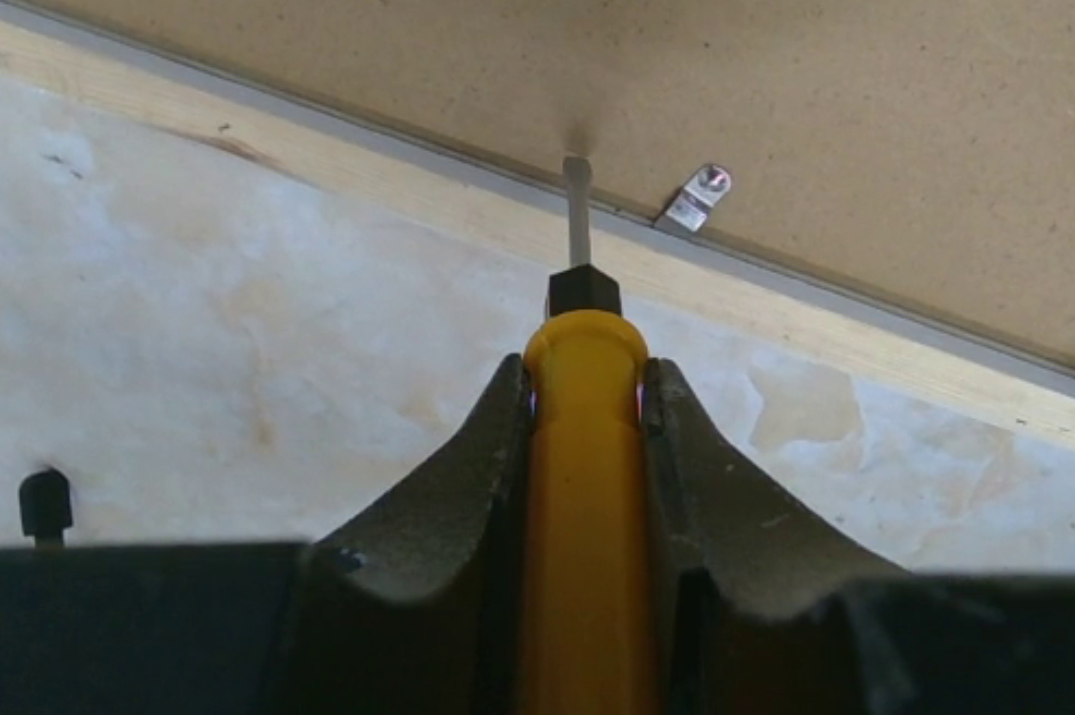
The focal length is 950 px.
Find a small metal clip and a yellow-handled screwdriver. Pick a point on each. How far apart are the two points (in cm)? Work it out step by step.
Small metal clip: pixel (685, 216), depth ≈ 20.7 cm
Yellow-handled screwdriver: pixel (589, 622), depth ≈ 9.3 cm
Offset across the image ≈ 5.0 cm
Depth offset = 20.7 − 9.3 = 11.4 cm
Distance = √(offset across the image² + depth offset²) = √(5.0² + 11.4²) = 12.4 cm
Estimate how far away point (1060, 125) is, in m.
0.178
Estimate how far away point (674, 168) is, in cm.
20.2
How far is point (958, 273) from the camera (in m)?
0.203
